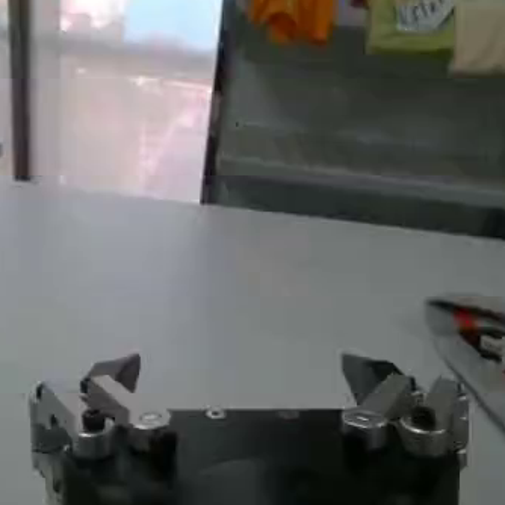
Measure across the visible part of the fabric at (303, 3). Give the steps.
Real size ≈ 18.7 cm
Endpoints: (250, 3), (336, 3)
Size in the image = 336 - 250 = 86 px
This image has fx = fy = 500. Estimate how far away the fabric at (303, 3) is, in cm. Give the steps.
Distance = focal length × real size / size in the image = 500 × 18.7 / 86 = 108.7 cm
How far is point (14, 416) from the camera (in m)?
0.29
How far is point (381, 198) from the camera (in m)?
1.58
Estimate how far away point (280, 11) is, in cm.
106.9
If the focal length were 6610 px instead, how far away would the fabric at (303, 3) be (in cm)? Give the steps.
Distance = focal length × real size / size in the image = 6610 × 18.7 / 86 = 1437.3 cm
